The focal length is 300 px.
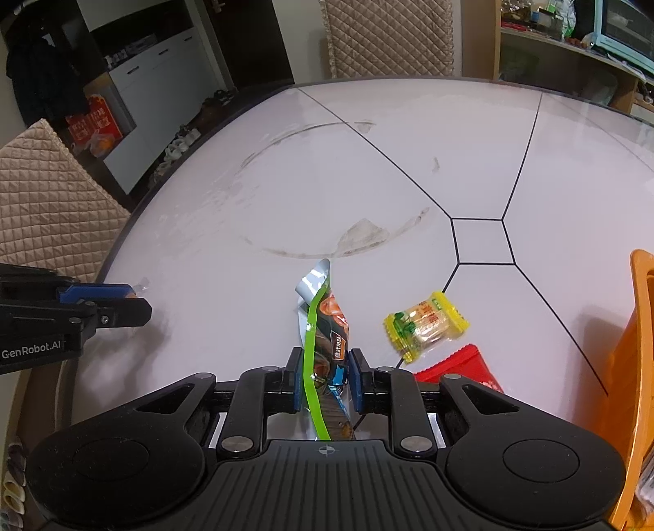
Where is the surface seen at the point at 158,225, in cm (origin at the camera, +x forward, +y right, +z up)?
(29.9, -18.8, 6.4)

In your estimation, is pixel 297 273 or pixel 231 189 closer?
pixel 297 273

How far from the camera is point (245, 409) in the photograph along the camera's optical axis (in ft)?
0.232

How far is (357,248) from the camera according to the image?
0.227 m

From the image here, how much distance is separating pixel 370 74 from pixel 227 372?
107.1 centimetres

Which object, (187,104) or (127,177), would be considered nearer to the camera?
(127,177)

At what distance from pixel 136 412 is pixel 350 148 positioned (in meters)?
0.310

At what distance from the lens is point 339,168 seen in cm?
28.7

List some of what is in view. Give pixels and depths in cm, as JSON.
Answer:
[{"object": "red packet", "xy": [462, 364], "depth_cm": 15.3}, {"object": "yellow wrapped candy", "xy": [425, 325], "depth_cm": 16.8}]

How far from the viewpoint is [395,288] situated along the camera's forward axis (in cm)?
20.2

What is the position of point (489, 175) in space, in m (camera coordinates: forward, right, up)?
(0.249, 0.154, 0.102)

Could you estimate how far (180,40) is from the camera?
5.769ft

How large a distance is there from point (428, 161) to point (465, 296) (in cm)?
15.3

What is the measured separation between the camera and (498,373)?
15.6cm

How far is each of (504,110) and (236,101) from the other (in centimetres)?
272.2

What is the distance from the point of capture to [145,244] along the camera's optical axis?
286 millimetres

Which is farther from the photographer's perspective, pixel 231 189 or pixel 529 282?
pixel 231 189

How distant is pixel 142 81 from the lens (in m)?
1.541
